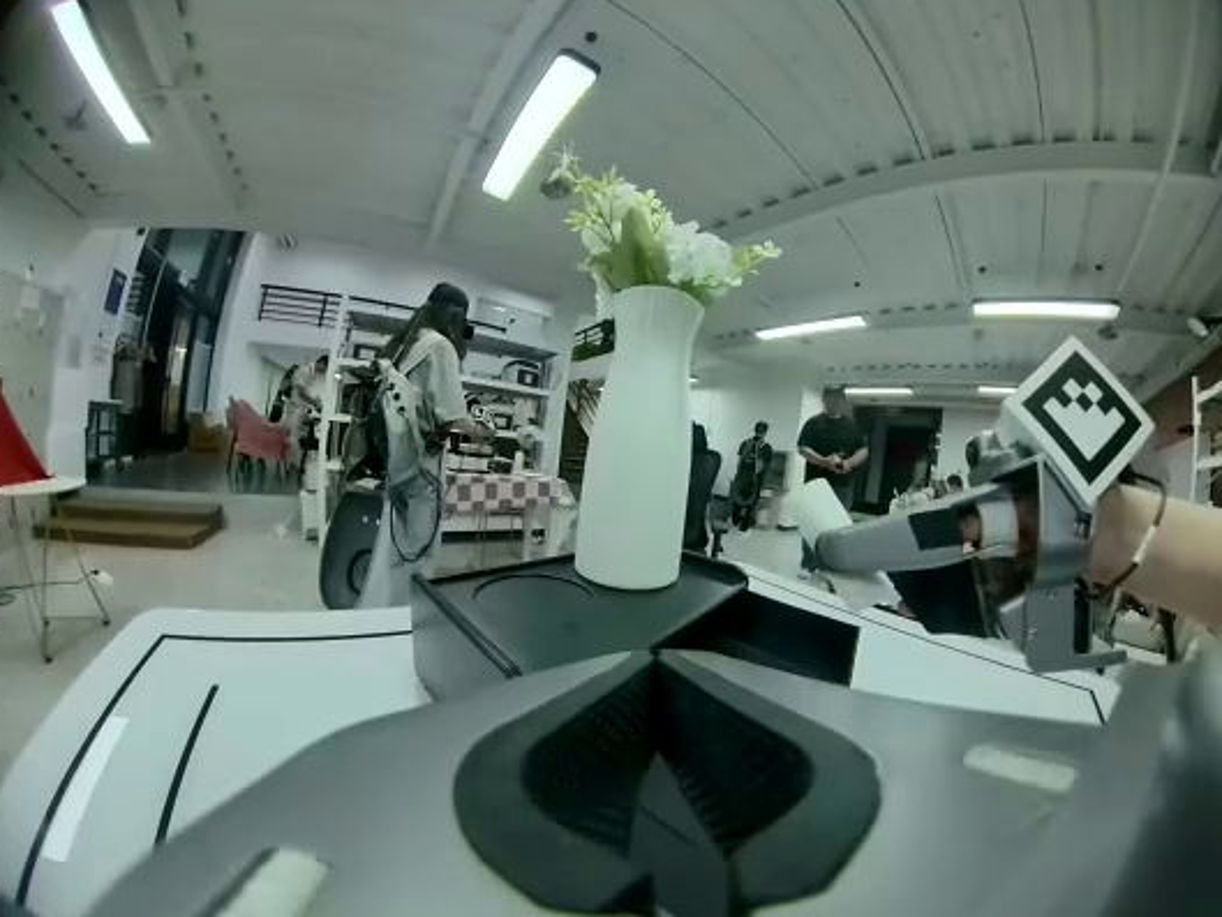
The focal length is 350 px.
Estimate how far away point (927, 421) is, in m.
4.13
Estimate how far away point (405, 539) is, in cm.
108.6
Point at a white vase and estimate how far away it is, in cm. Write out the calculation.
Pixel: (634, 497)
Endpoints: (592, 432), (688, 442)
Span in pixels = √((688 - 592)² + (442 - 432)²) = 97 px
True span ≈ 7.4 cm
Distance = focal length × true span / span in pixels = 350 × 7.4 / 97 = 26.7 cm
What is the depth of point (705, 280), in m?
0.24
